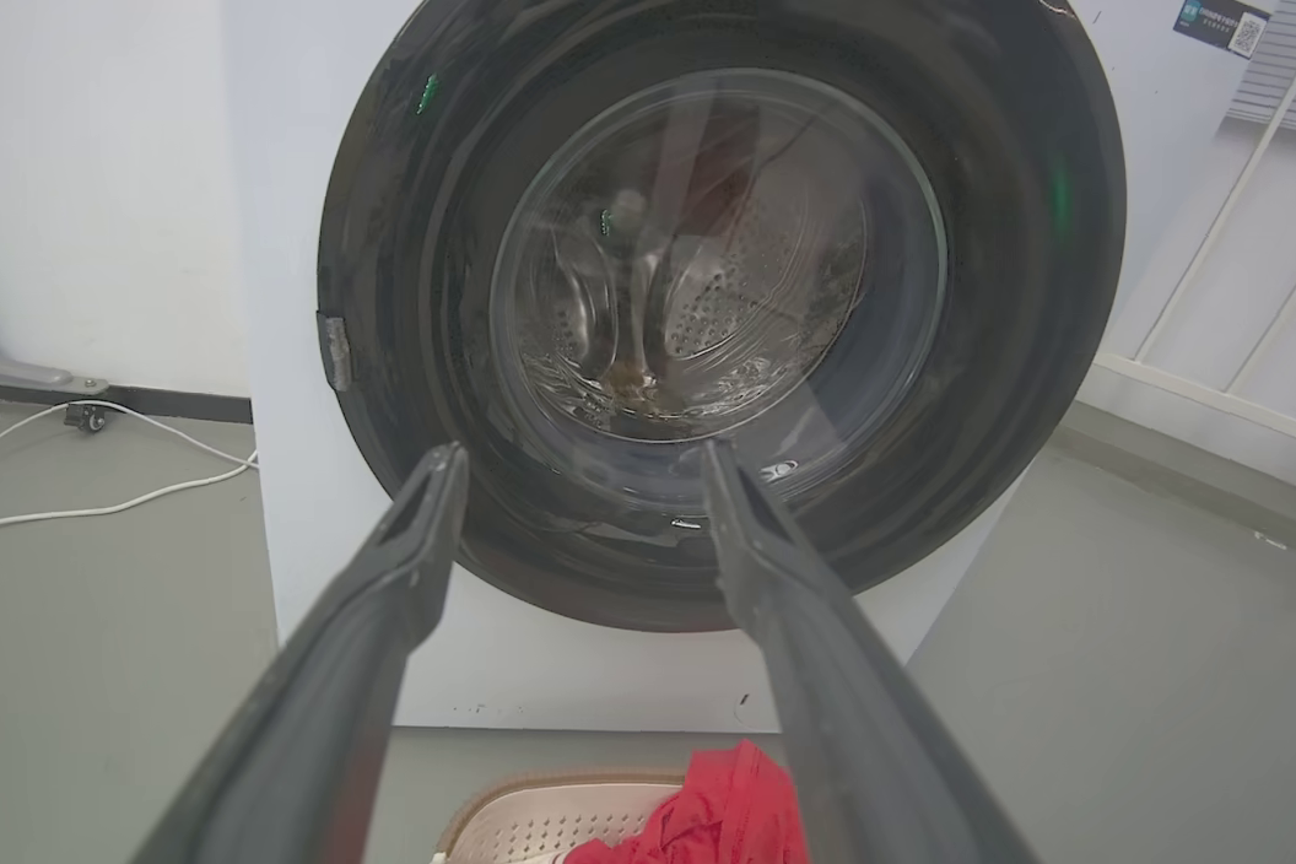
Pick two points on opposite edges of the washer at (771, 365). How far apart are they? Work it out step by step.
True size ≈ 55.0 cm
Opposite edges: (252, 365), (1089, 365)
Size in the image = 1089 − 252 = 837 px
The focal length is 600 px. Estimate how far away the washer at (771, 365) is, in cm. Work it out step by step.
Depth = focal length × true size ÷ size in the image = 600 × 55.0 ÷ 837 = 39.4 cm
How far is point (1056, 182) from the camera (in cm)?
33.7
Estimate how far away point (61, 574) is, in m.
0.734
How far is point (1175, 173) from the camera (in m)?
0.383
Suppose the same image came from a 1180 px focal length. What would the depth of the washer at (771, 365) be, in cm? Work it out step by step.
Depth = focal length × true size ÷ size in the image = 1180 × 55.0 ÷ 837 = 77.5 cm
